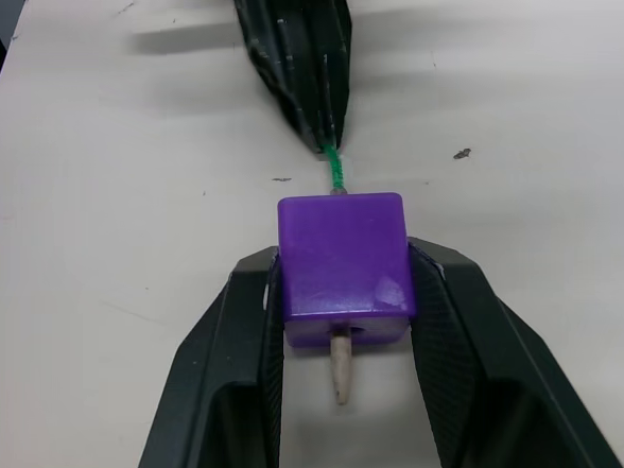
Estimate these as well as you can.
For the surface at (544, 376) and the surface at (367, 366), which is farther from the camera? the surface at (367, 366)
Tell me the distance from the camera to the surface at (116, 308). 106 mm
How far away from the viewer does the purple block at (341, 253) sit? 88 mm
